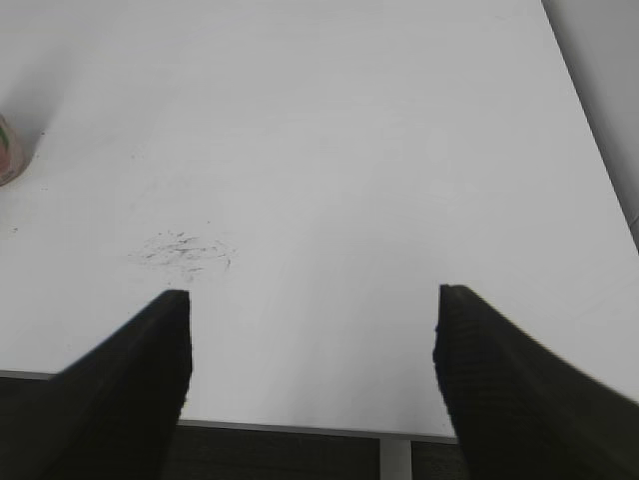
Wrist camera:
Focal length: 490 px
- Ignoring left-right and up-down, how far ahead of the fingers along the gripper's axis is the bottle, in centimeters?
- 32.0 centimetres.
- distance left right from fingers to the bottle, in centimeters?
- Left by 25.8 centimetres.
